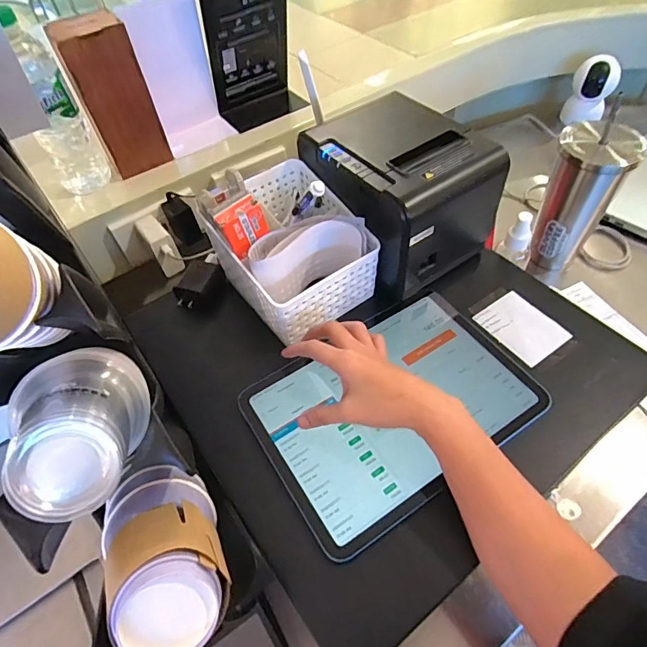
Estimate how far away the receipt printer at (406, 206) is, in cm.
50.0
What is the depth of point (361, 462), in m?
0.42
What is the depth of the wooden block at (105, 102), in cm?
55.2
